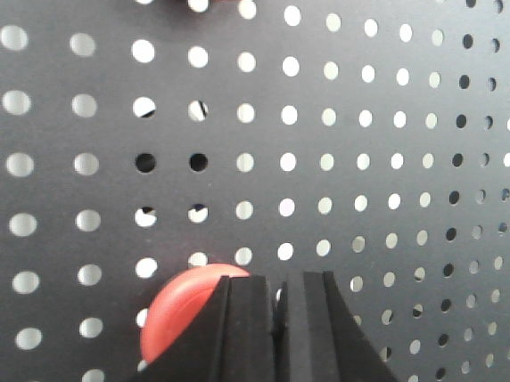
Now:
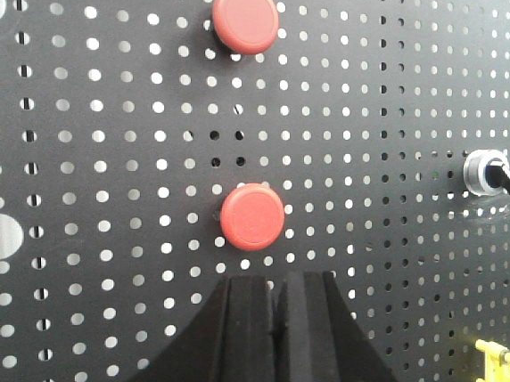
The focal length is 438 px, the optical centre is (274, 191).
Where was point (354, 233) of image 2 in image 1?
[394, 326]
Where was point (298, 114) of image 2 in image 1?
[314, 123]
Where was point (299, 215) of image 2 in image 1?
hidden
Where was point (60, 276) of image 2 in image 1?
out of view
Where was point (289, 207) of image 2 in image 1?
hidden
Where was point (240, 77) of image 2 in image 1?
[205, 45]
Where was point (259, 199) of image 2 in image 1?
hidden
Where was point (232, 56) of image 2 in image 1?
[191, 2]
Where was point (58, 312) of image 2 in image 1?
out of view
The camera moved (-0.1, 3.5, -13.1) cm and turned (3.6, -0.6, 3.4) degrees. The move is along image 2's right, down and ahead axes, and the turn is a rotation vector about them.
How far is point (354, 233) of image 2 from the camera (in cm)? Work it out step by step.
Same point in image 1: (394, 326)
Lens distortion: small
Without the rotation = (394, 326) rotated by (-3.6, 0.6, -3.4) degrees = (410, 349)
Parallax in y = 349 - 233 = 116 px
Pixels from centre = 349 - 191 = 158 px
Depth = (focal length × move down - pixels from centre × move ahead) / parallax = (438 × 3.5 - 158 × (-13.1)) / 116 = (1533 - (-2069.8)) / 116 = 3602.8 / 116 = 31.1 cm
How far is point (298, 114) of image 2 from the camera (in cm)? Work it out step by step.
Same point in image 1: (314, 123)
Lens distortion: small
Without the rotation = (314, 123) rotated by (-3.6, 0.6, -3.4) degrees = (315, 149)
Parallax in y = 149 - 114 = 35 px
Pixels from centre = 149 - 191 = -42 px
Depth = (focal length × move down - pixels from centre × move ahead) / parallax = (438 × 3.5 - (-42) × (-13.1)) / 35 = (1533 - 550.2) / 35 = 982.8 / 35 = 28.1 cm
